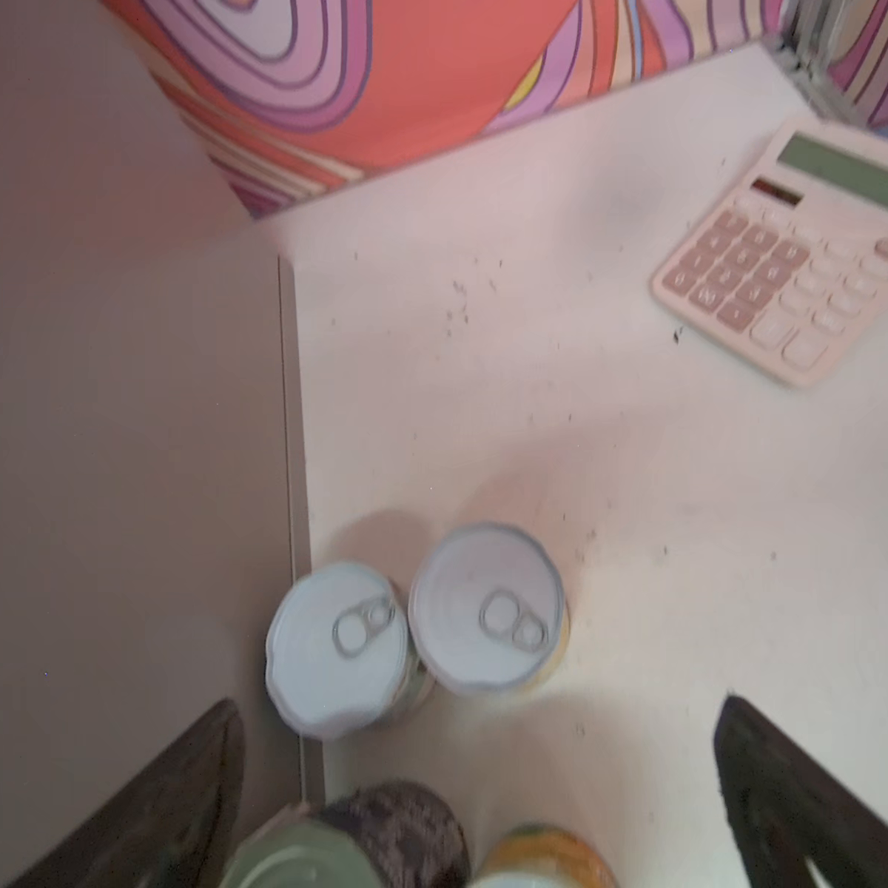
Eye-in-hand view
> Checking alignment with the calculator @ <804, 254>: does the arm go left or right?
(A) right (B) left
A
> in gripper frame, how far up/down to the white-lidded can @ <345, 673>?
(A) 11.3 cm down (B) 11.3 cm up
A
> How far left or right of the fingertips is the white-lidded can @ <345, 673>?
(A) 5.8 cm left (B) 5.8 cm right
A
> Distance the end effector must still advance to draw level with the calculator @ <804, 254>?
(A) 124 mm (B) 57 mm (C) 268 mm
C
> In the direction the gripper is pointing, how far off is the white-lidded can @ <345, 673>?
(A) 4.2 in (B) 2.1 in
A
